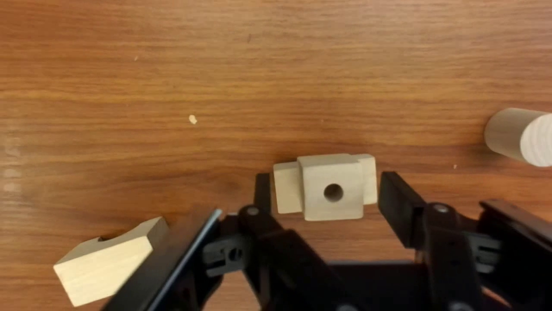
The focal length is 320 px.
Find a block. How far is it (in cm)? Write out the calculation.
Location: (330, 172)
Opposite edges: (302, 189), (363, 185)
Size in the image = √((363 - 302)² + (189 - 185)²) = 61 px
Physical size ≈ 3.2 cm
Distance from the camera = focal length · physical size / size in the image = 320 · 3.2 / 61 = 16.8 cm
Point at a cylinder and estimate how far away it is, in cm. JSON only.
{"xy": [518, 130], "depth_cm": 16.8}
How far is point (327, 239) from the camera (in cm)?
21.7
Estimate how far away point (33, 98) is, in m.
0.20
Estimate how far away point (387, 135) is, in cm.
20.1
